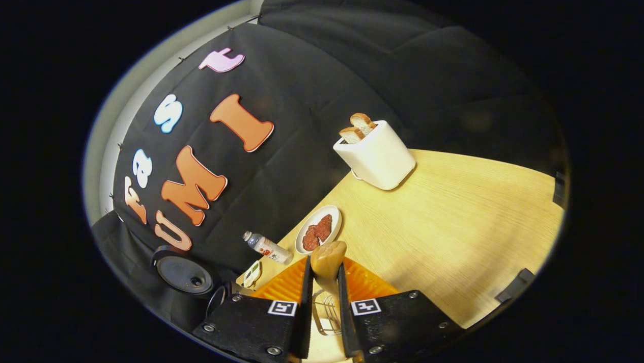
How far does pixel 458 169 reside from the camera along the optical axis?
250 millimetres

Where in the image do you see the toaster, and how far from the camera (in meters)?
[376, 153], 0.328 meters

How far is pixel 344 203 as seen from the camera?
540 mm

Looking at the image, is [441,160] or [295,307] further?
[441,160]

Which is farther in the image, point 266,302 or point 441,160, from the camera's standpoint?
point 441,160

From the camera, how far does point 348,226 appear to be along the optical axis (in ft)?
1.393

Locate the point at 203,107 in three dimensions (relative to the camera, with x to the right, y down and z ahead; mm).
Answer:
(-539, -389, 523)

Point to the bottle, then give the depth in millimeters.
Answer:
[267, 247], 467 millimeters

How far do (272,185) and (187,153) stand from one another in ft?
1.510

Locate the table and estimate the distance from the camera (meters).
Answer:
(452,227), 0.190 meters

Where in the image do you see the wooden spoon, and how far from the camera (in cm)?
(329, 259), 11.0 cm

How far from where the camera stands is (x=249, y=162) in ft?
2.092

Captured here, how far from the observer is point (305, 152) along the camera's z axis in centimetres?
67.4

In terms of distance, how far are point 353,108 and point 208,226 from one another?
962 millimetres

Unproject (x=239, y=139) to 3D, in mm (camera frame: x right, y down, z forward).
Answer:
(-349, -200, 605)

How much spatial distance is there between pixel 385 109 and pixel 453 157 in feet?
1.724

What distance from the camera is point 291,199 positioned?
71.4 centimetres

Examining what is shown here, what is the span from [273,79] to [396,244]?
0.790m

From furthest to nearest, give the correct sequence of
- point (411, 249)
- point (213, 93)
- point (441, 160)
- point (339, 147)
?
point (213, 93)
point (339, 147)
point (441, 160)
point (411, 249)

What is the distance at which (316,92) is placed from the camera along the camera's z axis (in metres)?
0.613

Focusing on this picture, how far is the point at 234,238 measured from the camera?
0.706 m

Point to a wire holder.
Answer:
[326, 314]
